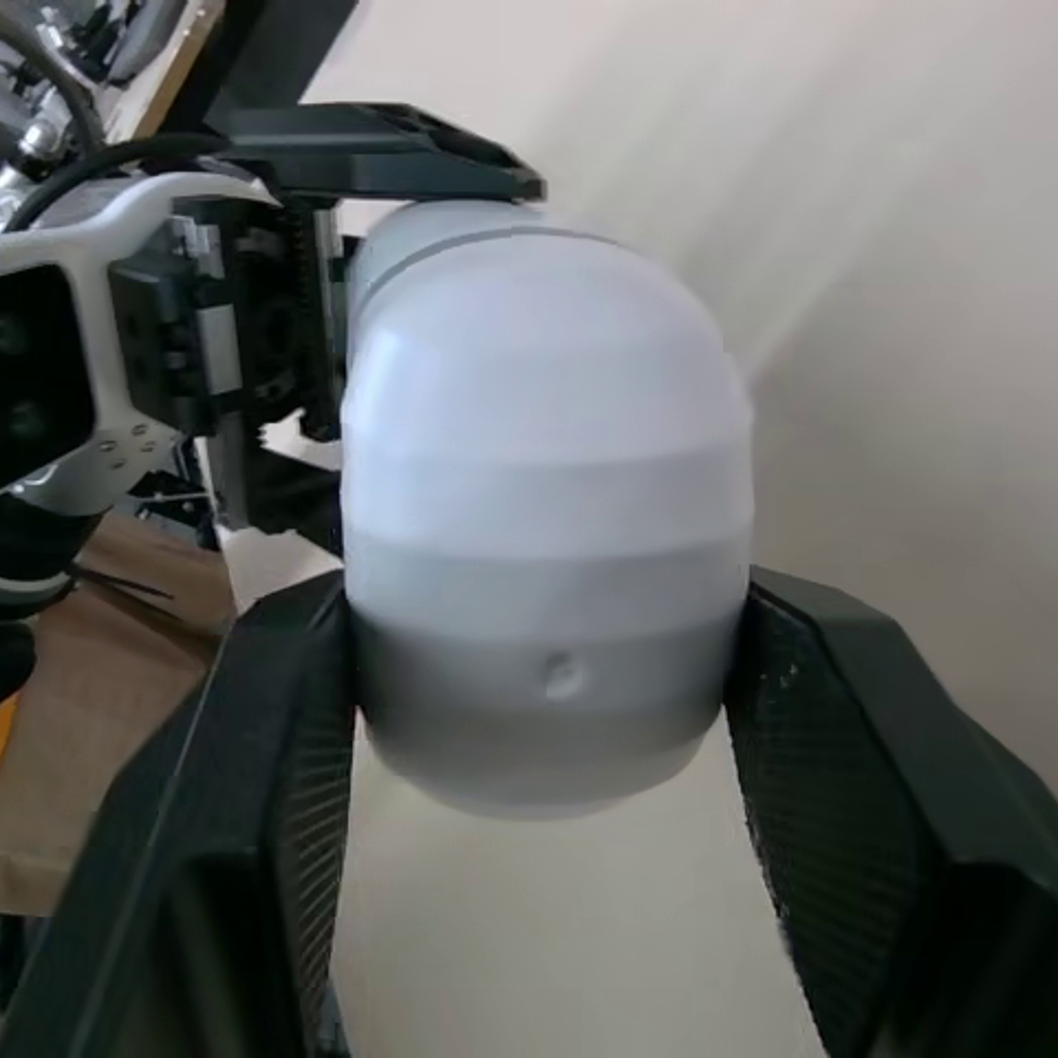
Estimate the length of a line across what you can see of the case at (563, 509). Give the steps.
Real span: about 4.0 cm
Opposite edges: (344, 509), (752, 509)
Span in pixels = 752 - 344 = 408 px
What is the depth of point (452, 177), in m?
0.14
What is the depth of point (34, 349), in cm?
17.3
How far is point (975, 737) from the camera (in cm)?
6.3
